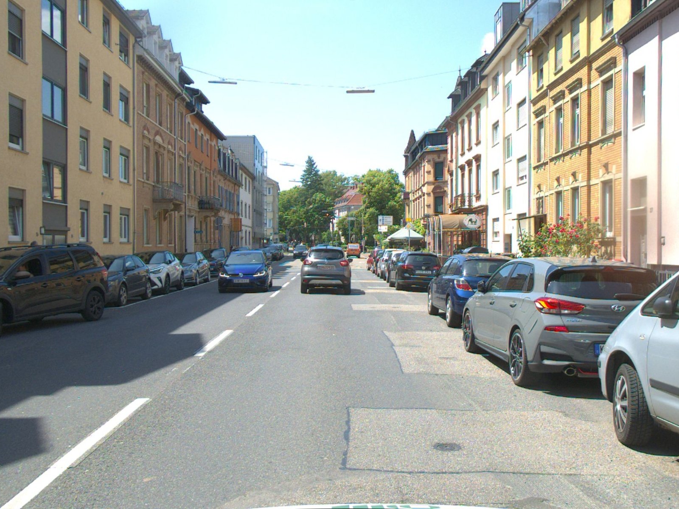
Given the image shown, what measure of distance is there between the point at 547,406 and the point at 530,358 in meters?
0.71

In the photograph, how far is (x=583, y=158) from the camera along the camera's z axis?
997 inches

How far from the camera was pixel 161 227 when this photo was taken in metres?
40.4

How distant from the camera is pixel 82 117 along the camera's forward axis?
89.7 feet

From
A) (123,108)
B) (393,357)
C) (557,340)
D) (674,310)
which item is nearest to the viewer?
(674,310)

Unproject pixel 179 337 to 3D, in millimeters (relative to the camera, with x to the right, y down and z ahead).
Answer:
(-2824, 1399, 12133)

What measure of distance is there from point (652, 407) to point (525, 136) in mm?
30142

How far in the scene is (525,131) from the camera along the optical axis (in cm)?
3386

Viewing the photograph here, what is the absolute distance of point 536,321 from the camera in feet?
24.7

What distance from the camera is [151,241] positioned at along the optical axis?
3816cm

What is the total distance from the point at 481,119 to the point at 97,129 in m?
24.5

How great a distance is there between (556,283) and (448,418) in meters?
2.09

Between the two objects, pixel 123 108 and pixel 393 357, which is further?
pixel 123 108

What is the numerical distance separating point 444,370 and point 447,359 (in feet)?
3.89

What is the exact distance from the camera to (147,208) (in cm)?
3715

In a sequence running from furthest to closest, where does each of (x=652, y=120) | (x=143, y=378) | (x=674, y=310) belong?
(x=652, y=120) → (x=143, y=378) → (x=674, y=310)

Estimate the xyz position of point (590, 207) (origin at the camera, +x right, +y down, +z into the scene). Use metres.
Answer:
(9.02, -1.61, 24.52)

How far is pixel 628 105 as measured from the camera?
21201 mm

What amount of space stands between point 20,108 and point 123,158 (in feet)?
37.1

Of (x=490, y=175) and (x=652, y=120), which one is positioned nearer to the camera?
(x=652, y=120)

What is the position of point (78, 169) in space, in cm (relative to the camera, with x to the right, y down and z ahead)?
(-1023, -316, 2704)

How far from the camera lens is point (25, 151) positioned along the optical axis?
73.3 feet

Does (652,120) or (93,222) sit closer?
(652,120)
